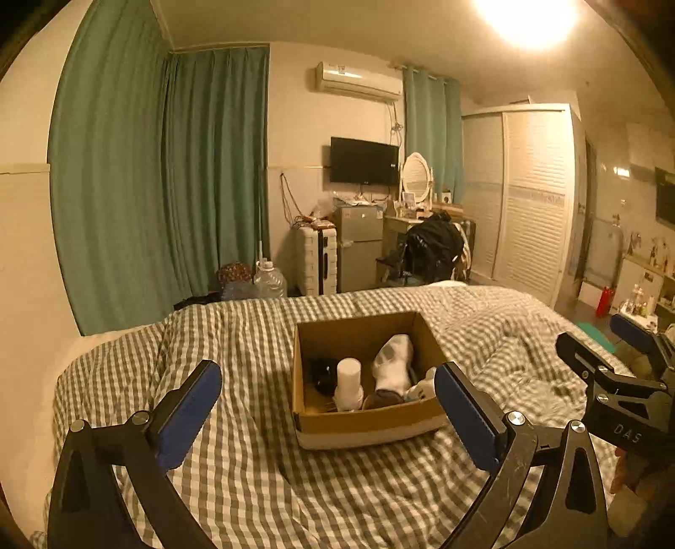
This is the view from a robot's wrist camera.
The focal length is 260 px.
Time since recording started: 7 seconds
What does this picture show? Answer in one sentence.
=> A gripper's jaws are held in front of an open box of small items resting on a checked bed cover in a bedroom.
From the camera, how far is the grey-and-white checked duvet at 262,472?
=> Roughly 0.259 m from the viewpoint.
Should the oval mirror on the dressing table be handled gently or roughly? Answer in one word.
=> Gently
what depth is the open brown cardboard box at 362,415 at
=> It's about 0.276 m away.
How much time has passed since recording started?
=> 7 seconds
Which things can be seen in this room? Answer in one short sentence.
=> There is a bed, a cardboard box, green curtains, a wall-mounted TV, an air conditioner, a fridge, a suitcase and a wardrobe.
